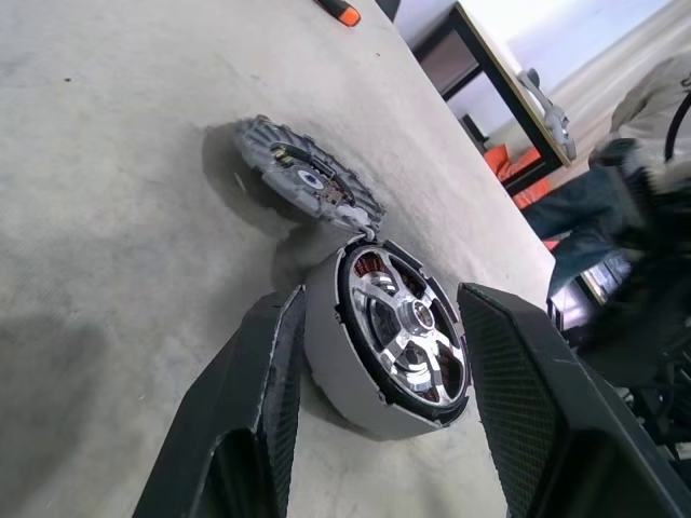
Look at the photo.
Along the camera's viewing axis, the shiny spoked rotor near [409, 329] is 183mm out.
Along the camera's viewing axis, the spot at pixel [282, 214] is 218mm out.
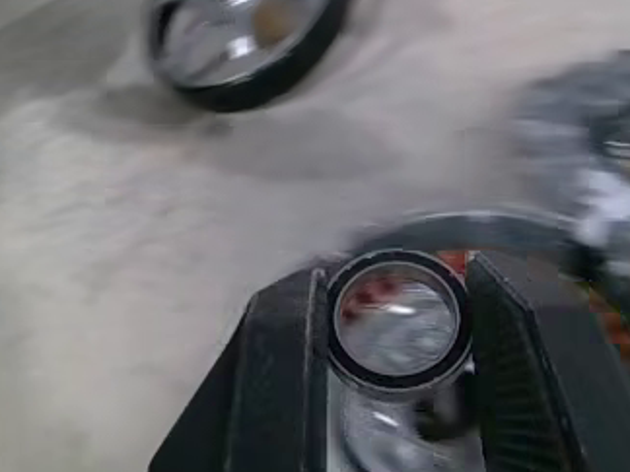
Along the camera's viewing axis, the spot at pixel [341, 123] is 255mm out.
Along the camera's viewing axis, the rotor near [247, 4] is 285mm out.
